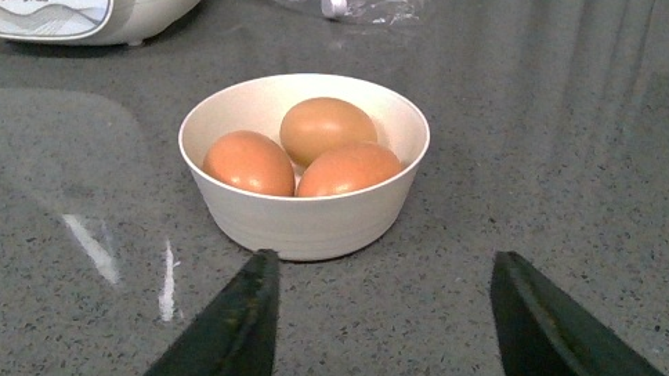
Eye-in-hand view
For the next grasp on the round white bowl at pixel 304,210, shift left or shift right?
Should be left.
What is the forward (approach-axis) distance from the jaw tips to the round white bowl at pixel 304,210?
10.0 cm forward.
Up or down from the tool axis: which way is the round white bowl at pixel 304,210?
You'd move down.
